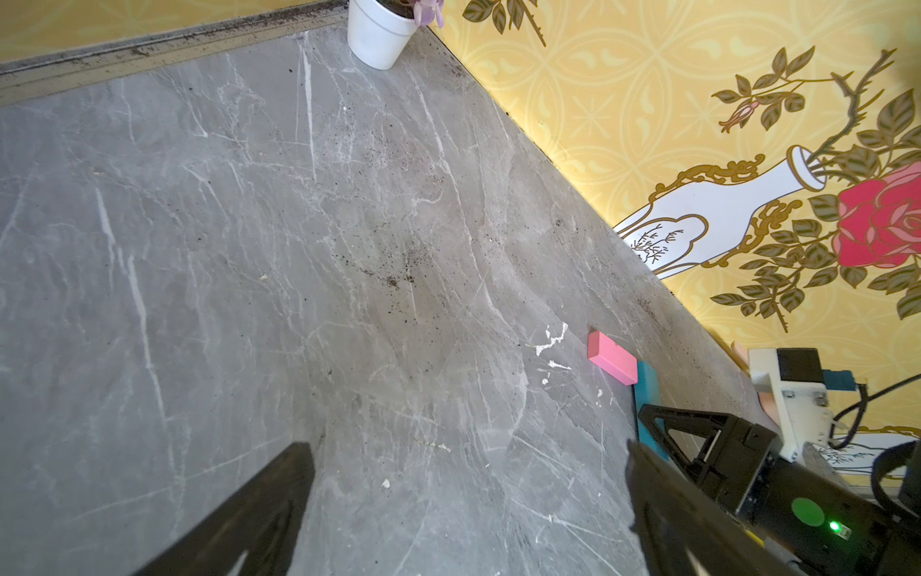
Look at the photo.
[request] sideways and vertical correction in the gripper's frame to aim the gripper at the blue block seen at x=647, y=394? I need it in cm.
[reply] right: 19.3 centimetres; down: 16.5 centimetres
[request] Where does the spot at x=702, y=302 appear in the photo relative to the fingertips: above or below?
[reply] above
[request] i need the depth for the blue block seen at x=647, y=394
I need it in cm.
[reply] about 33.6 centimetres
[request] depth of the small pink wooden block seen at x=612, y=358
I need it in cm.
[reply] about 33.2 centimetres
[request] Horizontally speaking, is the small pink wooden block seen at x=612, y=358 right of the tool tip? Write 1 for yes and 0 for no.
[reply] 1
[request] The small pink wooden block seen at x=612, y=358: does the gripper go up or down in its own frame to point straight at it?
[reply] down
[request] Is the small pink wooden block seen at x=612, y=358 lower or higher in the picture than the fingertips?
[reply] higher
